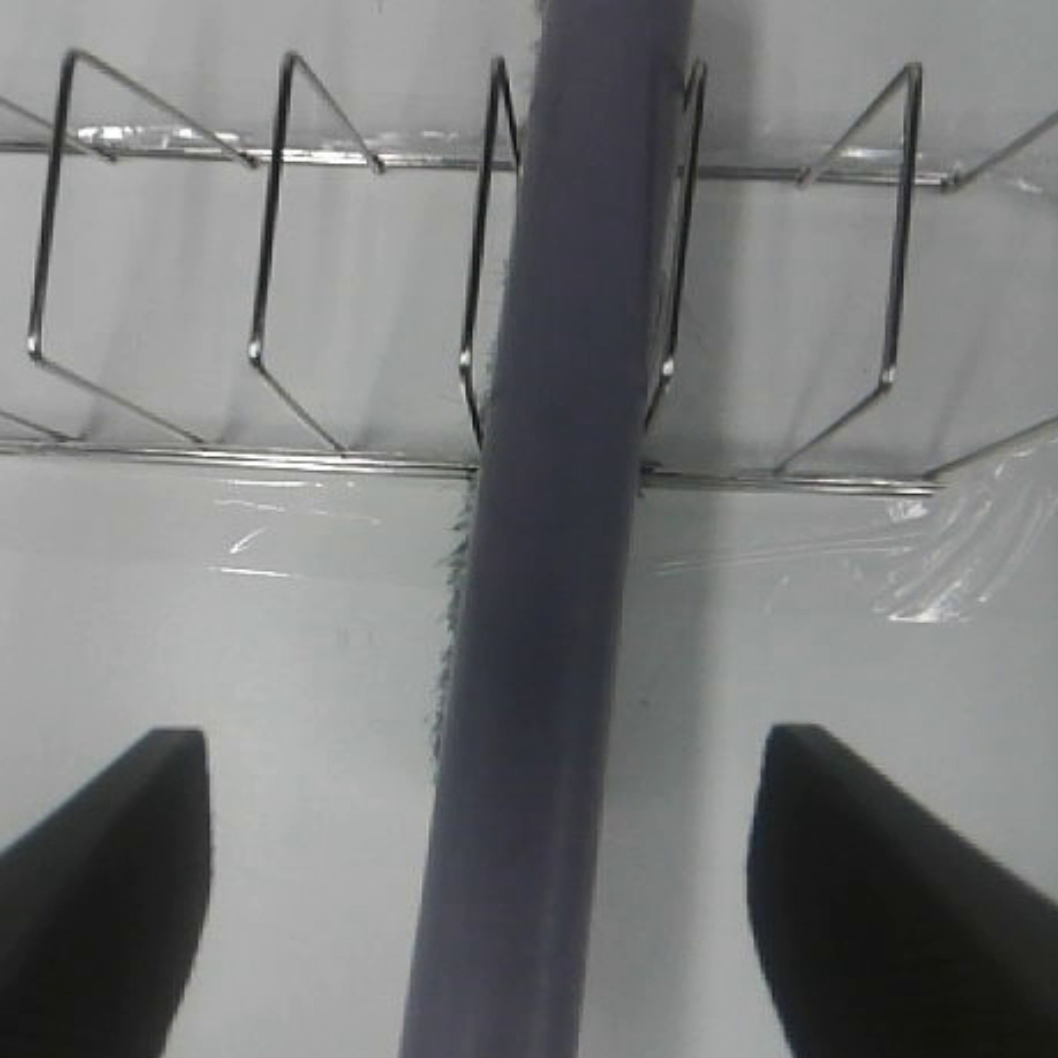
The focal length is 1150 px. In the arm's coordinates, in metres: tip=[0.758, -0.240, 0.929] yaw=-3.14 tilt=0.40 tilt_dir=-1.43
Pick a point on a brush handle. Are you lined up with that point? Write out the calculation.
Brush handle: pixel (547, 600)
Where the gripper would land: (496, 704)
Gap right in the image ~ 0.009 m
Gap up in the image ~ 0.018 m
Image right, in the arm's axes = (cos(yaw), sin(yaw)) = (cos(-3.14), sin(-3.14)) = (-1.000, -0.002)
Image up, in the arm's axes = (-sin(yaw), cos(yaw)) = (0.002, -1.000)
Move = gap right * image right + gap up * image up = 0.009 * (-1.000, -0.002) + 0.018 * (0.002, -1.000) = (-0.009, -0.018) m
New position = tip + move = (0.758, -0.240) + (-0.009, -0.018) = (0.749, -0.258) m
Distance to move = sqrt((-0.009)**2 + (-0.018)**2) = 0.02012 m
Lined up (within 0.02 m)? 0.02012 >= 0.02, so no
